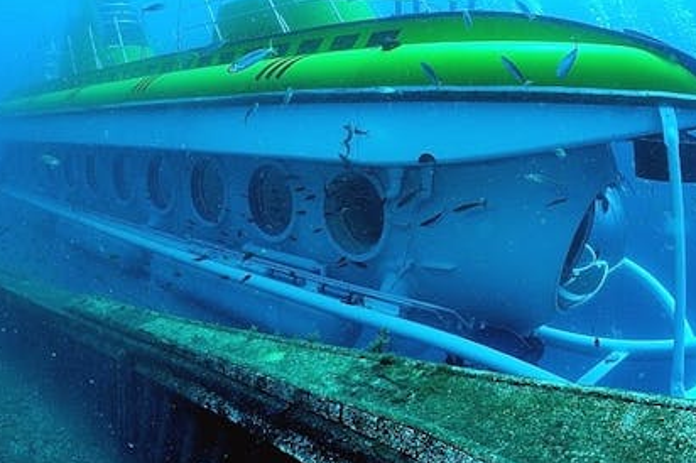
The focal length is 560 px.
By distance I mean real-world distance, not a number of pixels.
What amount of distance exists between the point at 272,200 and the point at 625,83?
4298mm

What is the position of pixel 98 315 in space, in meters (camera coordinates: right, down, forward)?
(-2.20, 0.73, 4.84)

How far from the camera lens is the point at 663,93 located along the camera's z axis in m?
4.56

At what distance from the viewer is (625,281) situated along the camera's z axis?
24005 mm

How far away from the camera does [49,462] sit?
445cm

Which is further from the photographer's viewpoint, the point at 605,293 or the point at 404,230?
the point at 605,293

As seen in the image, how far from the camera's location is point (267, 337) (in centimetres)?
374

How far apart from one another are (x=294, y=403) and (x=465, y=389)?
801mm

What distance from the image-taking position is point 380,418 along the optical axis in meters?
2.39

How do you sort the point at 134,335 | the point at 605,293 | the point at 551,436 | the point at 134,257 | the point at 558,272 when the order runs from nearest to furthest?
1. the point at 551,436
2. the point at 134,335
3. the point at 558,272
4. the point at 134,257
5. the point at 605,293

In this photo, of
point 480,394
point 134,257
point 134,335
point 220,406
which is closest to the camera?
point 480,394

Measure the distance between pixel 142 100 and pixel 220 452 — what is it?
20.0 feet

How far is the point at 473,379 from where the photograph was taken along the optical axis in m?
2.67

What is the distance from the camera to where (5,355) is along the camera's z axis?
6566 millimetres

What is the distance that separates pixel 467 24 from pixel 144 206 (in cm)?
678

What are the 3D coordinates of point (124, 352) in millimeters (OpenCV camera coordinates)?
(-1712, 912, 4231)

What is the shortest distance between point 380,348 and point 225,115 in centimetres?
391

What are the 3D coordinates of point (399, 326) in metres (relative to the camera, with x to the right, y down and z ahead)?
(0.45, 0.86, 5.30)

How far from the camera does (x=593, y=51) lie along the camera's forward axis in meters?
4.73

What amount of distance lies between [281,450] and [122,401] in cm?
217

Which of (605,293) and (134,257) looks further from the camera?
(605,293)

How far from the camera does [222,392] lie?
320 centimetres

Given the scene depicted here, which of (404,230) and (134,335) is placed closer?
(134,335)
